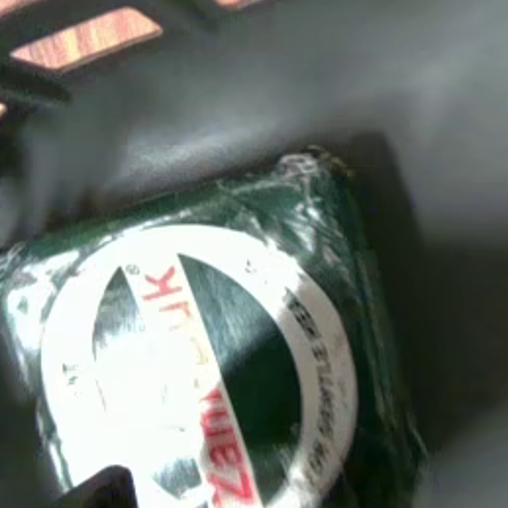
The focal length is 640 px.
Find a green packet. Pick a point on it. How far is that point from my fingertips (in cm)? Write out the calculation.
Where the fingertips would meet: pixel (345, 505), depth ≈ 9.5 cm
Green packet: pixel (193, 310), depth ≈ 11.3 cm
Forward = object depth − fingertip depth = 11.3 − 9.5 = 1.8 cm
Right of the fingertips ≈ -2.7 cm
Down from the fingertips ≈ -2.8 cm
Straight-line distance = √(forward² + right² + down²) = √(1.8² + (-2.7)² + (-2.8)²) = 4.3 cm
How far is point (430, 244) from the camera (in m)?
0.13
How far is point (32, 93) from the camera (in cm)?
12.5
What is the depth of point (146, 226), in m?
0.11
